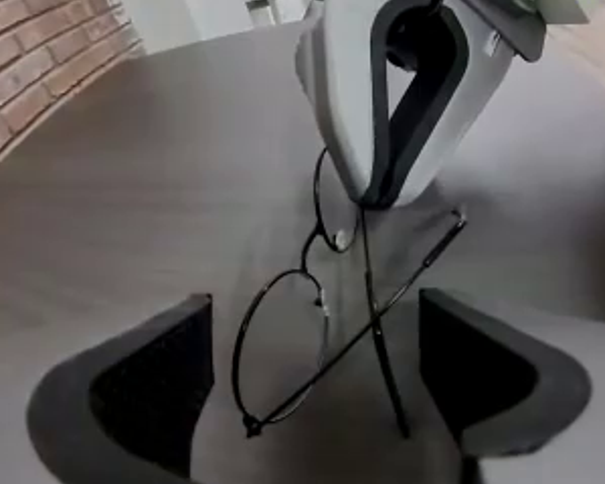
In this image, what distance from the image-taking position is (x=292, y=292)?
0.159 meters

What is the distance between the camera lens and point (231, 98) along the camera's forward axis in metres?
0.311

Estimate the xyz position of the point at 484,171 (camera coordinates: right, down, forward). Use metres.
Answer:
(0.113, -0.038, 0.167)

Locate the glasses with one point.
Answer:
(363,298)

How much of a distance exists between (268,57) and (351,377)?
39.7cm

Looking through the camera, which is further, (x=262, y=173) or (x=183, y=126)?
(x=183, y=126)

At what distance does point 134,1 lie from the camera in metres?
0.616

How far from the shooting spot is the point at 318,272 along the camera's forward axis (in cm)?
16.2

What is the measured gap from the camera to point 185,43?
0.724 metres

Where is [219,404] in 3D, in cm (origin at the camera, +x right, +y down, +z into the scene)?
(-3.6, 7.3, 13.5)

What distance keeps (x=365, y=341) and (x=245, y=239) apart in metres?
0.089

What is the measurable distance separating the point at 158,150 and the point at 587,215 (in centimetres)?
34.0

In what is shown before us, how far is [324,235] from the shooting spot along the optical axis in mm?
174

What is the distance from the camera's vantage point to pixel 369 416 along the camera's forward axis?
12.0cm

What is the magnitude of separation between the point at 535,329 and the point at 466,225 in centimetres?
6.2

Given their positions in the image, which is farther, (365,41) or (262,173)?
(262,173)

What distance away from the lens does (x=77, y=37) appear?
52.8cm

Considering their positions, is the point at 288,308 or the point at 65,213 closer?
the point at 288,308
